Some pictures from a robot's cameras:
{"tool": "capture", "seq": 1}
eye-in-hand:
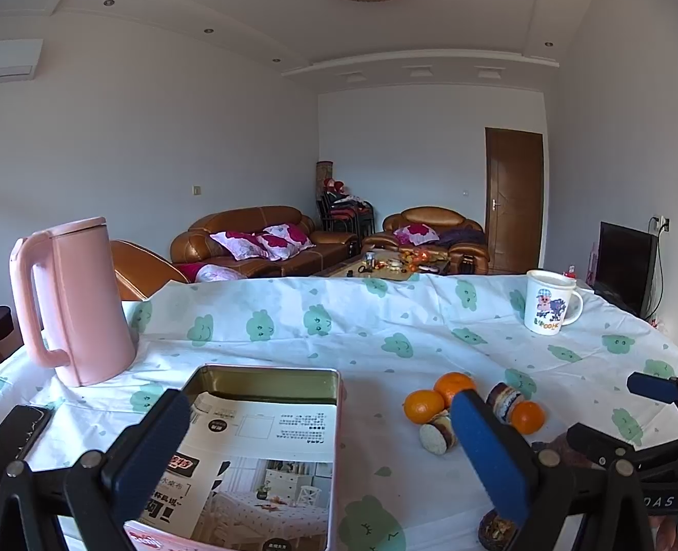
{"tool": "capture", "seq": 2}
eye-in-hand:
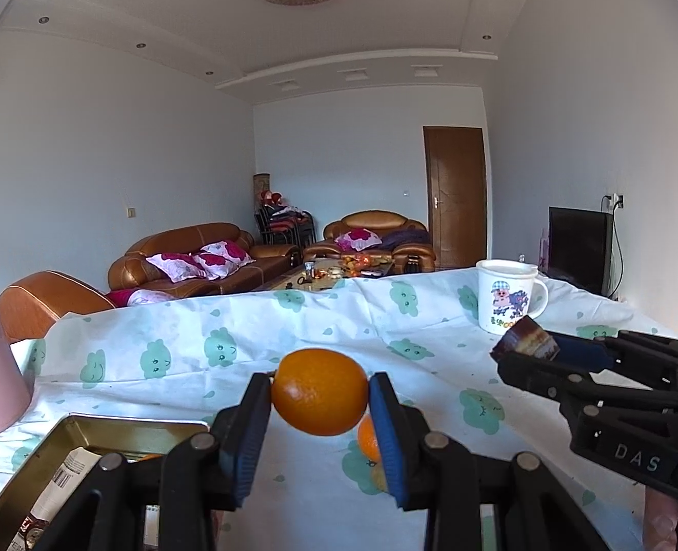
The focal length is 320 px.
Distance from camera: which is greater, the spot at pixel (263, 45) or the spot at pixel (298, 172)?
spot at pixel (298, 172)
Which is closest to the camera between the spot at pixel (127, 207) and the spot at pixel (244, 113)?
spot at pixel (127, 207)
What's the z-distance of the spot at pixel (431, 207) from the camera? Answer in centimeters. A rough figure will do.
424
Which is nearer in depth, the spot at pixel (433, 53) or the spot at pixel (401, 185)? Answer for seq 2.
spot at pixel (433, 53)
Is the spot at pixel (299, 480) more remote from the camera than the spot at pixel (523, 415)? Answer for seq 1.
No
